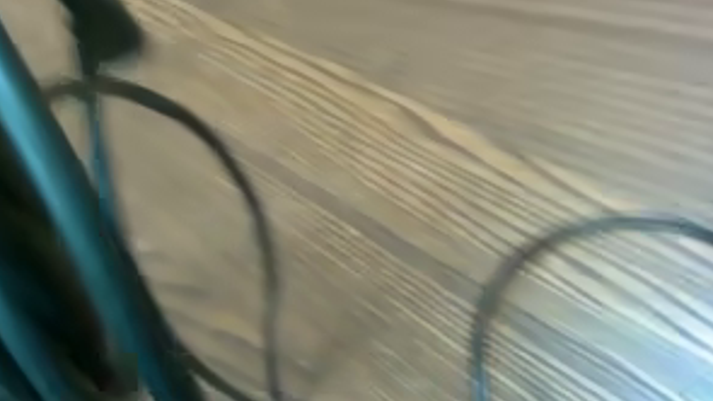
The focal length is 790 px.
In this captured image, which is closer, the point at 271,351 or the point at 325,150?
the point at 271,351

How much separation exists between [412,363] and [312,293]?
0.238ft

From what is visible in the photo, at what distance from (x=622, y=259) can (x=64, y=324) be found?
14.14 inches

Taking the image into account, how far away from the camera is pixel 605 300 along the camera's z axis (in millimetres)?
397

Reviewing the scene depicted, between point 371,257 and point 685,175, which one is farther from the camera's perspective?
point 371,257

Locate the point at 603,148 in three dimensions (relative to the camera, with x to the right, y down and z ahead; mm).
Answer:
(121, -26, 429)

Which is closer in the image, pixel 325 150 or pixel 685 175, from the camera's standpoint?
pixel 685 175

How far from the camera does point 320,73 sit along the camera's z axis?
1.699ft

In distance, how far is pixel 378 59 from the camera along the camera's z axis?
506 millimetres

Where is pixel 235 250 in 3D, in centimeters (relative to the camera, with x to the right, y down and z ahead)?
(-7.7, 3.1, 48.9)

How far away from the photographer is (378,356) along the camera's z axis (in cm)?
42.6

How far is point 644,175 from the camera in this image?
416 millimetres

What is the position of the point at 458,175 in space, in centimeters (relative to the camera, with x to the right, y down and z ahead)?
(5.3, -1.3, 45.2)

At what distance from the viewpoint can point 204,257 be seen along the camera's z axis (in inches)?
19.49

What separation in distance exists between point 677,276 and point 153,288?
0.981ft

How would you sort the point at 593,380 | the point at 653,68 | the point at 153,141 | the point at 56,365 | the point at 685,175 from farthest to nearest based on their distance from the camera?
1. the point at 153,141
2. the point at 653,68
3. the point at 685,175
4. the point at 593,380
5. the point at 56,365

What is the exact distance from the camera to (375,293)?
1.449 ft

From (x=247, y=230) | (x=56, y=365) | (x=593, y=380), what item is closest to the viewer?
(x=56, y=365)

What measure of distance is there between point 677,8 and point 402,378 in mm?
238

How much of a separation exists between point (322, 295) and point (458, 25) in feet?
0.595

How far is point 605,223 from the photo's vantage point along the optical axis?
1.353 ft

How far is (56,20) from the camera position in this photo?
25.67 inches

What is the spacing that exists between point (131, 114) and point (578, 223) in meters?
0.325
